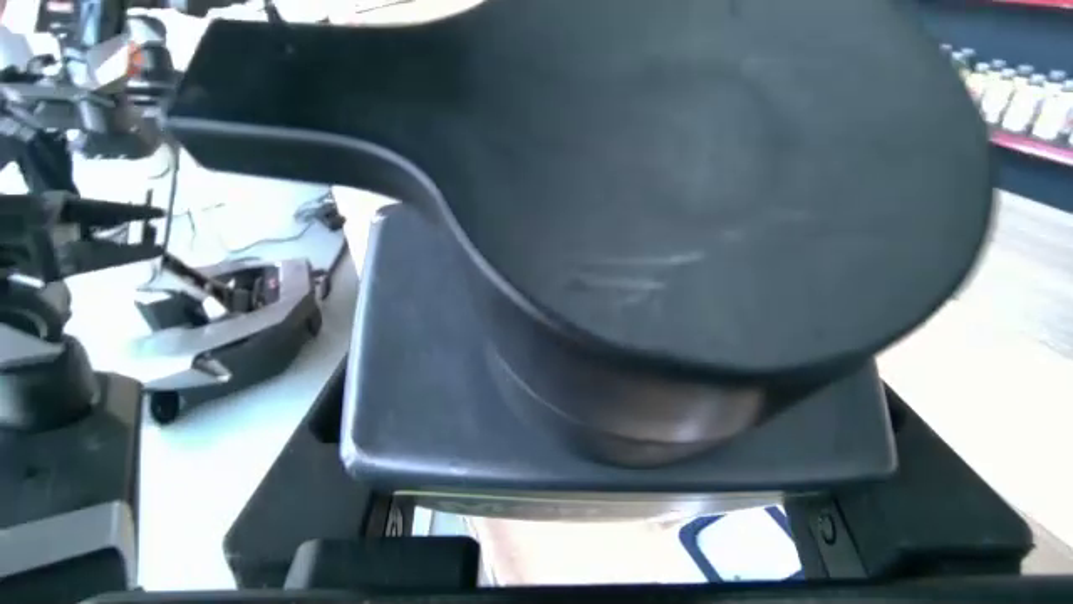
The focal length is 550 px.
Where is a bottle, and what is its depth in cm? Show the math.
Position in the image: (1030, 94)
Edges: (1014, 131), (1037, 74)
Apparent span = √((1037 - 1014)² + (131 - 74)²) = 61 px
Actual span ≈ 7.7 cm
Distance from the camera = focal length × actual span / apparent span = 550 × 7.7 / 61 = 69.4 cm
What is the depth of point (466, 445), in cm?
7.0
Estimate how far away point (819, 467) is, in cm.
7.2
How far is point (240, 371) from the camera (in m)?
1.529
